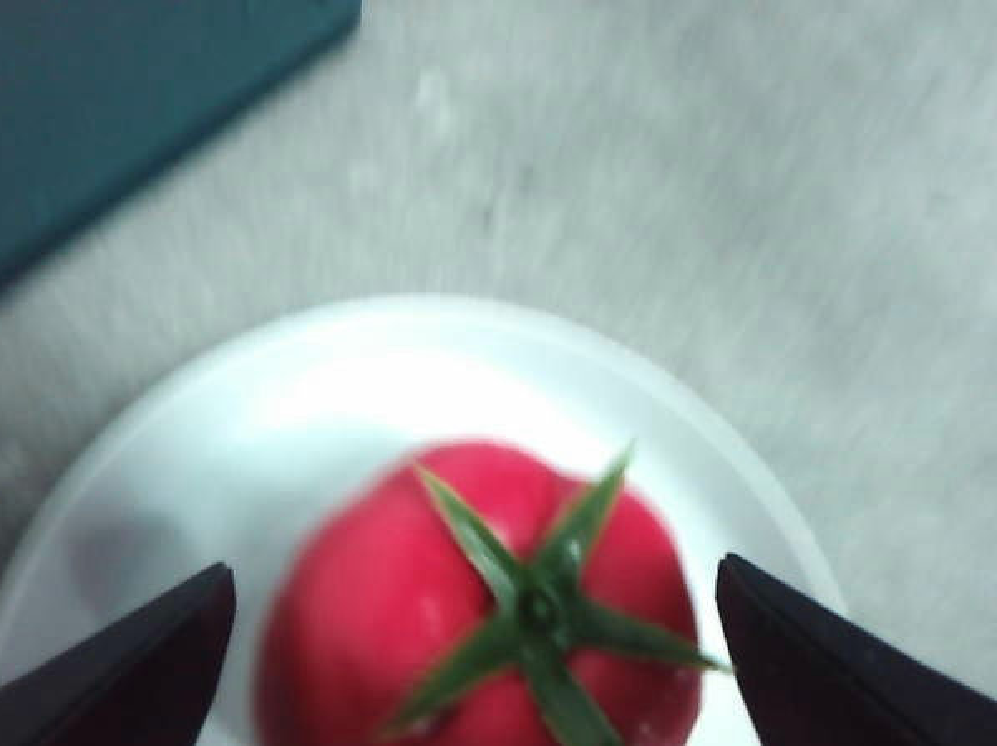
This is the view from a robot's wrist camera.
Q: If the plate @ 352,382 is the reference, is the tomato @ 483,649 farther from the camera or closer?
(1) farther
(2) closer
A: 2
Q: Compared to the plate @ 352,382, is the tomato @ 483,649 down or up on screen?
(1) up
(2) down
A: 2
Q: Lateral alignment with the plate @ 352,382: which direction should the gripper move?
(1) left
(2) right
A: 1
